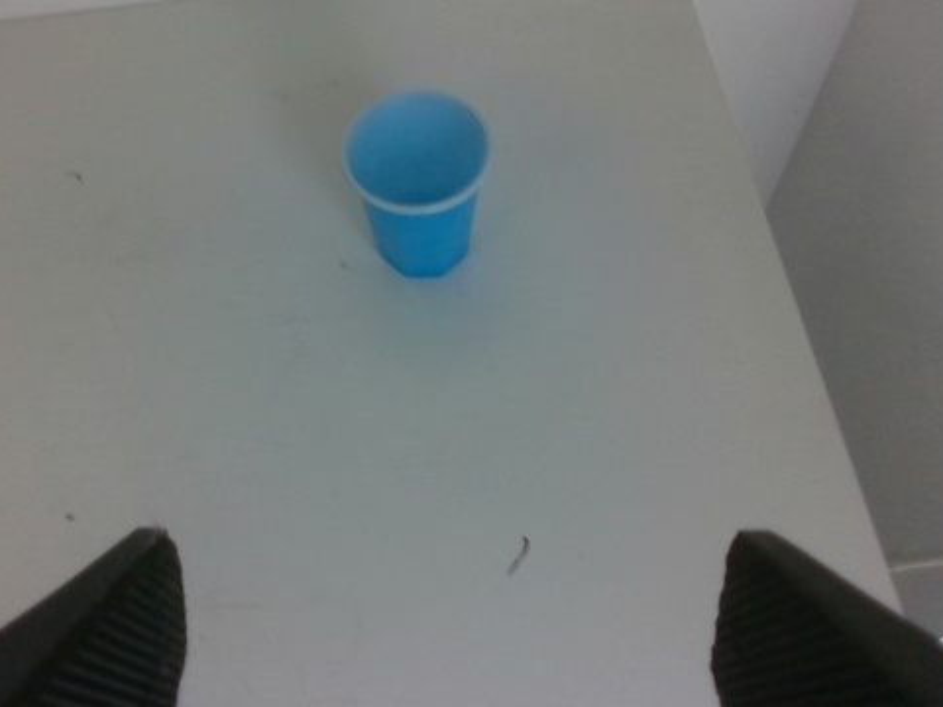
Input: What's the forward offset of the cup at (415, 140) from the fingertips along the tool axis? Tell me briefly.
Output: The gripper's remaining advance to be level with the cup at (415, 140) is 35.7cm.
